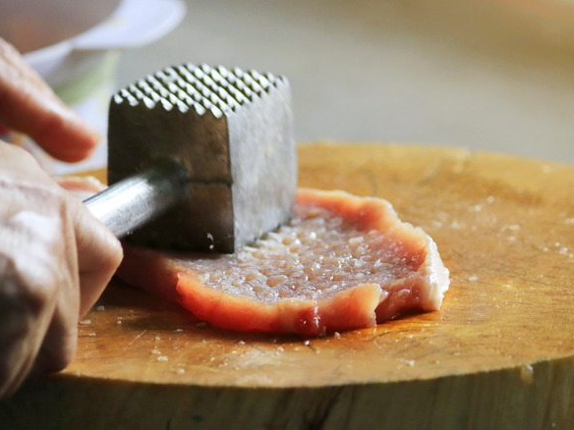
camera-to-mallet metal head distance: 0.460 metres
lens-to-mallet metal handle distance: 0.448 metres
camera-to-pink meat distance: 0.451 metres
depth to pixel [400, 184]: 0.553 metres
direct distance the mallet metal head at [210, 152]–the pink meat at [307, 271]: 0.050 metres
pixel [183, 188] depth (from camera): 0.464 metres
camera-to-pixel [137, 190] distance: 0.448 metres
